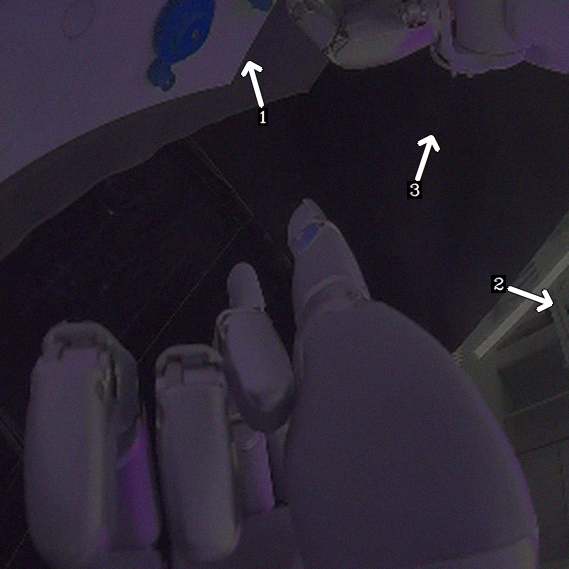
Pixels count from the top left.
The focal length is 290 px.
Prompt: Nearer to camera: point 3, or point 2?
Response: Point 3, it seems.

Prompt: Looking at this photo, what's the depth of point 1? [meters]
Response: 0.390m or so.

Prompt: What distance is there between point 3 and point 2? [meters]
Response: Approximately 2.359m.

